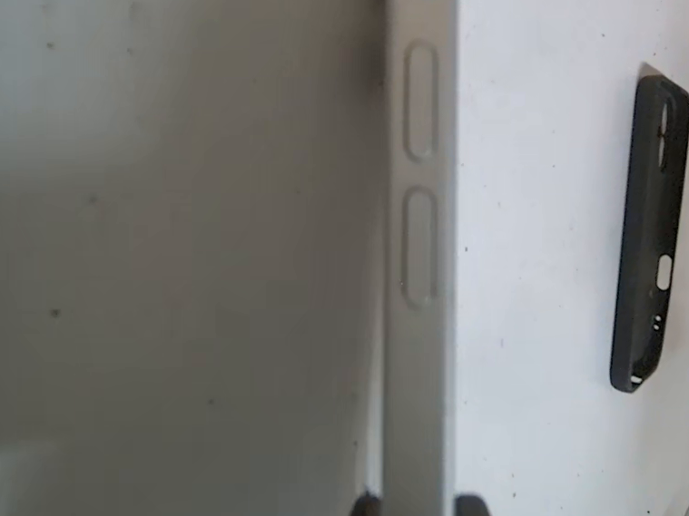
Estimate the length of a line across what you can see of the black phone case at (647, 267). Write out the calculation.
Actual span: about 15.3 cm
Opposite edges: (636, 389), (665, 78)
Span in pixels = sqrt((665 - 636)^2 + (389 - 78)^2) = 312 px
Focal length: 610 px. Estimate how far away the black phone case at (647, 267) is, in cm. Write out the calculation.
Distance = focal length * actual span / span in pixels = 610 * 15.3 / 312 = 29.9 cm
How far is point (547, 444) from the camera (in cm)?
23.2
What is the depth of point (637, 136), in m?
0.299
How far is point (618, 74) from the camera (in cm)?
27.2
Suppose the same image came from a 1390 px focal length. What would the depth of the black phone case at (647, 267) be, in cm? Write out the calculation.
Distance = focal length * actual span / span in pixels = 1390 * 15.3 / 312 = 68.2 cm
